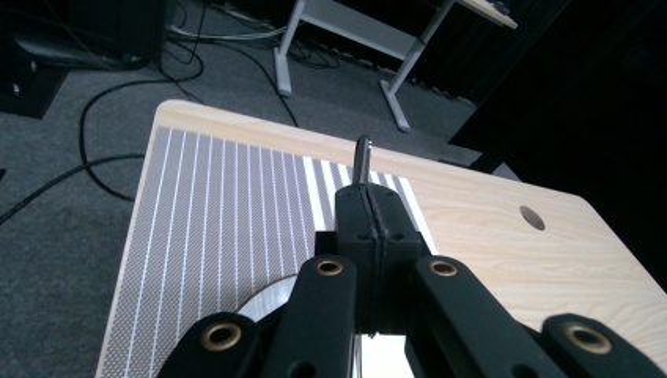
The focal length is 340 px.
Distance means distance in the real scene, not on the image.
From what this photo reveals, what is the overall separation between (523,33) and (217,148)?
238.2cm

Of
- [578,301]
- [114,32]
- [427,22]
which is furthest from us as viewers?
[427,22]

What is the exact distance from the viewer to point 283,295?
0.248 metres

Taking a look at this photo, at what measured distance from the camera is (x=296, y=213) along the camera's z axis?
335mm

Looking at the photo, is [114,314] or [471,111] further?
[471,111]

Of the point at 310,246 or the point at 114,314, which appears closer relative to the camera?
the point at 114,314

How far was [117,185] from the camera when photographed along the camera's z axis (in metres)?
0.982

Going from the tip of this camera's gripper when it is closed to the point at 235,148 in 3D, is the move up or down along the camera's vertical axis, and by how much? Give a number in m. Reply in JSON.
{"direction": "up", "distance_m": 0.050}

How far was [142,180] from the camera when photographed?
0.938 ft

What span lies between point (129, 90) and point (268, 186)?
1191 mm

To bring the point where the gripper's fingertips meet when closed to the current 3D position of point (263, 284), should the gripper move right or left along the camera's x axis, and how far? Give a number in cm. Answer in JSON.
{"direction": "left", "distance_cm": 6.5}

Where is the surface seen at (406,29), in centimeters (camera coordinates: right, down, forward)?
(44.3, -97.1, 206.5)

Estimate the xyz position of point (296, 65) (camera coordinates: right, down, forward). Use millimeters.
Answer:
(-211, -702, 1935)

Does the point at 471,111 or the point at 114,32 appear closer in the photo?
the point at 114,32

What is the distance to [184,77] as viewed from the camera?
1.438 m

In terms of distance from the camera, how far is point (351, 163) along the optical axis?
0.427 metres

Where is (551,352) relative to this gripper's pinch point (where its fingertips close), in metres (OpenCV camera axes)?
(0.026, 0.019, -0.059)

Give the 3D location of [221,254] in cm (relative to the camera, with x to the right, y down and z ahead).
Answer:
(-9.0, 5.2, 27.2)

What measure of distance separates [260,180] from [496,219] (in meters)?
0.347

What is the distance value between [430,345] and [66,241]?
1.023 metres

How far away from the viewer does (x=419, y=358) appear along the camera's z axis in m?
0.072

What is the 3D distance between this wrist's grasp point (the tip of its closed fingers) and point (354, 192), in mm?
7

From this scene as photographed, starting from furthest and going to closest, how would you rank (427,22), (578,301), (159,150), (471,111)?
(471,111) > (427,22) > (578,301) > (159,150)

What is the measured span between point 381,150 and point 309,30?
1922mm

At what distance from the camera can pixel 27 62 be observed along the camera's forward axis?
1.088 metres

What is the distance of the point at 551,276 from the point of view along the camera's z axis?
0.459 meters

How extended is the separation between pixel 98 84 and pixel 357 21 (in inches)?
52.11
